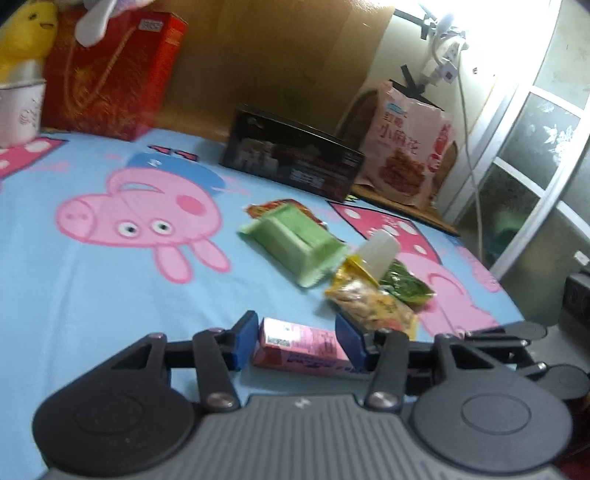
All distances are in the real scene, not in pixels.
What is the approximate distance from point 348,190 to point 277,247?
22.7 centimetres

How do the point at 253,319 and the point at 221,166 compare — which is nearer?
the point at 253,319

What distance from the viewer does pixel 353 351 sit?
0.387 ft

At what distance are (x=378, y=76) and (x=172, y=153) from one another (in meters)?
0.453

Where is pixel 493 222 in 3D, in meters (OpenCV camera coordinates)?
(0.545, -0.090, 0.639)

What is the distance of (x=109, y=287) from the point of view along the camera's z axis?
0.470ft

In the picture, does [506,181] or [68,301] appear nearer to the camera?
[68,301]

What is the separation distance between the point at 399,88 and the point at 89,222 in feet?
2.042

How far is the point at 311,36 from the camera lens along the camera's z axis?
1.271 ft

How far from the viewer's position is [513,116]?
54.0 centimetres

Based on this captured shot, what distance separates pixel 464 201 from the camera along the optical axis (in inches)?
28.05

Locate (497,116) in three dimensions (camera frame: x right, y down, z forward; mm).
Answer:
(573, -401, 575)

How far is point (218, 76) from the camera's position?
0.406 meters

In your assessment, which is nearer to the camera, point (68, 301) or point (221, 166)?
point (68, 301)

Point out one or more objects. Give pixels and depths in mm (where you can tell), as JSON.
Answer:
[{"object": "window", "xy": [545, 155]}, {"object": "wooden panel", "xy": [280, 55], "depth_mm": 404}]

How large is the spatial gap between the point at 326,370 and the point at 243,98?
1.588 feet

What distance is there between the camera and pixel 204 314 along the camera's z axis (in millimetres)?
165

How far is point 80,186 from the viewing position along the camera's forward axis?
198 mm
